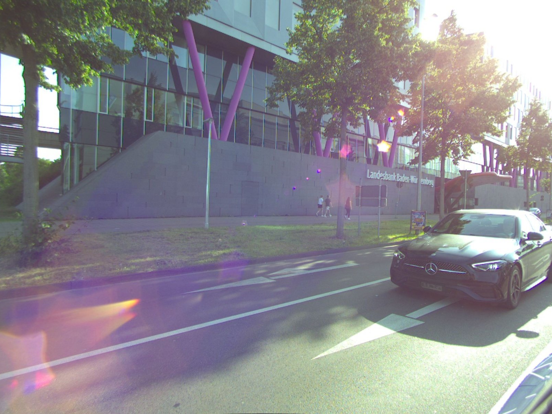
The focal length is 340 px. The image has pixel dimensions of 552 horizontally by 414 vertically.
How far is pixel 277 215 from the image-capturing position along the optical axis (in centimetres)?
2564

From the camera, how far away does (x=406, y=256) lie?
19.5ft

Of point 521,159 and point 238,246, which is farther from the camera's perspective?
point 521,159

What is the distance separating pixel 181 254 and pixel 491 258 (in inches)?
266

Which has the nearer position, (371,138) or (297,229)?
(297,229)

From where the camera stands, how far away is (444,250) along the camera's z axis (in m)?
5.49

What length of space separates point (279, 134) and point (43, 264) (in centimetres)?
2315

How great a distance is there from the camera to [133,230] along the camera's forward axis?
42.4ft

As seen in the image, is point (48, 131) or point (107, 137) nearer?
point (107, 137)

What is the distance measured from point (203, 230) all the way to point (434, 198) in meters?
38.0

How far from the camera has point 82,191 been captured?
17.1m

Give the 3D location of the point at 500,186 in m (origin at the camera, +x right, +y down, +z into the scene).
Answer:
(39.25, -3.50, 61.23)

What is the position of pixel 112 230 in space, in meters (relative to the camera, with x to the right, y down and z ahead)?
(-6.42, 0.89, 13.24)

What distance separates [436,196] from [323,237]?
35844 millimetres

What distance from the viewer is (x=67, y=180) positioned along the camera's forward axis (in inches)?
741

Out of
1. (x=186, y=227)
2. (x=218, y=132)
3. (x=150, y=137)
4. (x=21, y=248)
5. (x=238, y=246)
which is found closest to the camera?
(x=21, y=248)

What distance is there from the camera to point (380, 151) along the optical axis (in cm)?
3781

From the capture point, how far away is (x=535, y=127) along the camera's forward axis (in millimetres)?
33537

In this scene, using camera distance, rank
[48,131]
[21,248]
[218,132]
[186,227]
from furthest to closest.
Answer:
[48,131]
[218,132]
[186,227]
[21,248]

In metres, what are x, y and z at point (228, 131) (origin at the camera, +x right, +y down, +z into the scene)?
(-3.52, -5.36, 25.24)

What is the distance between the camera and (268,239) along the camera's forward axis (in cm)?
1214

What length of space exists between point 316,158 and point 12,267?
80.1 ft

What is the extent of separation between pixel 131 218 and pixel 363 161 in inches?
892
